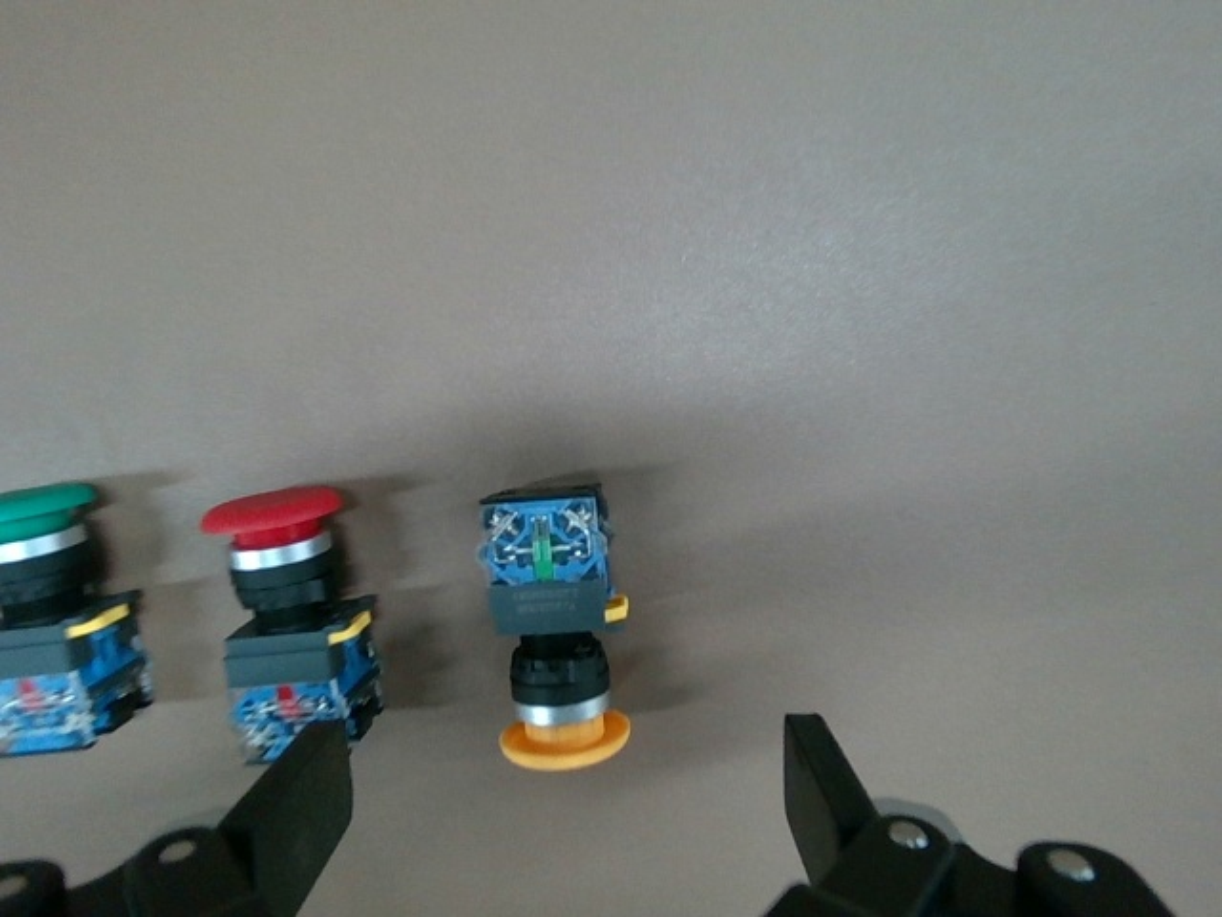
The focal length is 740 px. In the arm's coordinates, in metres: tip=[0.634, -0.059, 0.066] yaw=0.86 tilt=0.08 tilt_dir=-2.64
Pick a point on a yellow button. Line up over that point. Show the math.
Yellow button: pixel (550, 619)
Going straight down, the gripper lands at: (591, 648)
Gap right in the image: about -0.011 m
Gap up in the image: about 0.009 m
Image right, in the arm's axes = (cos(yaw), sin(yaw)) = (cos(0.86), sin(0.86)) = (0.652, 0.758)
Image up, in the arm's axes = (-sin(yaw), cos(yaw)) = (-0.758, 0.652)
Move = gap right * image right + gap up * image up = -0.011 * (0.652, 0.758) + 0.009 * (-0.758, 0.652) = (-0.014, -0.002) m
Goal = tip + move = (0.634, -0.059) + (-0.014, -0.002) = (0.620, -0.061) m
Distance to move = sqrt((-0.014)^2 + (-0.002)^2) = 0.014 m
Already lined up (within 0.02 m)? 0.014 < 0.02, so yes
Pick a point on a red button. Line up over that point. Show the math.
Red button: pixel (289, 619)
Going straight down, the gripper lands at: (591, 648)
Gap right in the image: about -0.092 m
Gap up in the image: about 0.008 m
Image right, in the arm's axes = (cos(yaw), sin(yaw)) = (cos(0.86), sin(0.86)) = (0.652, 0.758)
Image up, in the arm's axes = (-sin(yaw), cos(yaw)) = (-0.758, 0.652)
Move = gap right * image right + gap up * image up = -0.092 * (0.652, 0.758) + 0.008 * (-0.758, 0.652) = (-0.066, -0.065) m
Goal = tip + move = (0.634, -0.059) + (-0.066, -0.065) = (0.568, -0.124) m
Distance to move = sqrt((-0.066)^2 + (-0.065)^2) = 0.093 m
Already lined up (within 0.02 m)? 0.093 >= 0.02, so no
